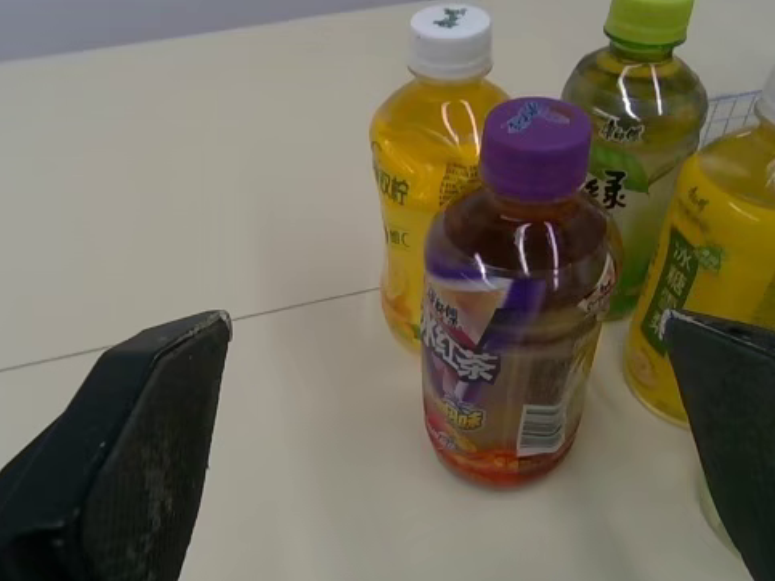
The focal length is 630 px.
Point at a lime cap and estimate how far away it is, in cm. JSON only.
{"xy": [650, 12], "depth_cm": 23.2}
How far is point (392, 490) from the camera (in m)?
0.258
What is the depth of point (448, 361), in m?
0.213
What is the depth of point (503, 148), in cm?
17.1
